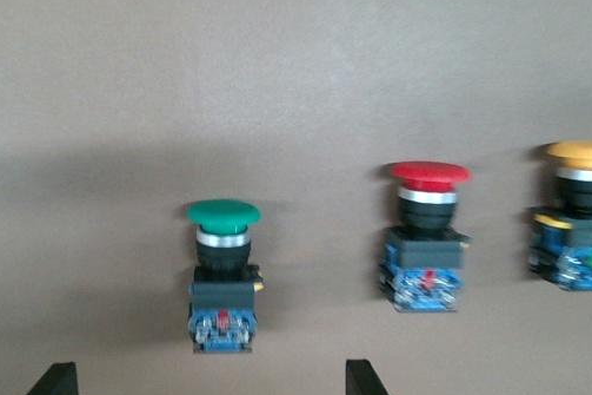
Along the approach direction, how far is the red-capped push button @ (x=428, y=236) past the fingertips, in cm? 7.5 centimeters
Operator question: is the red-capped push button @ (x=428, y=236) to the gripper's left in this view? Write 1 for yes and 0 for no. 0
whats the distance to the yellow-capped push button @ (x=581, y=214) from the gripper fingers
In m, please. 0.211 meters
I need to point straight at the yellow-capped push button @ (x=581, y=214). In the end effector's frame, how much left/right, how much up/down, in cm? 19.1 centimeters right, then 4.5 centimeters up
